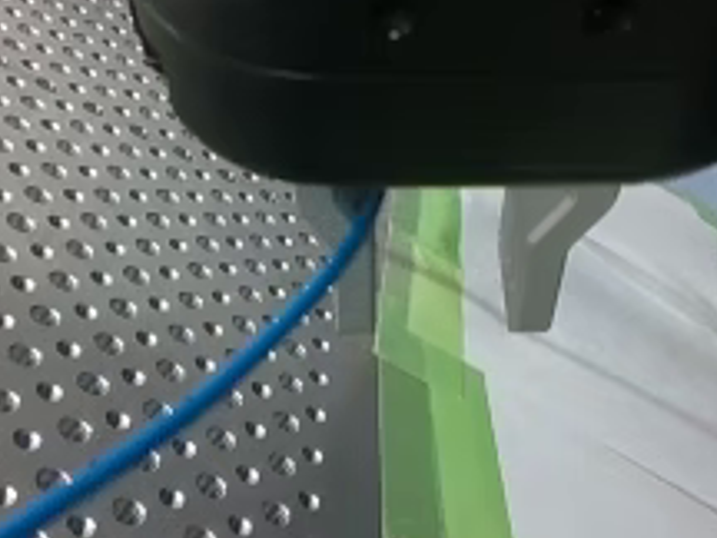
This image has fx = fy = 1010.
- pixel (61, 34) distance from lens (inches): 17.9
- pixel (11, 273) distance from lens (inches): 12.0
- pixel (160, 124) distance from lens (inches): 17.1
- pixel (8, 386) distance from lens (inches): 10.5
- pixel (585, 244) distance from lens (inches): 25.0
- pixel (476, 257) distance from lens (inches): 19.8
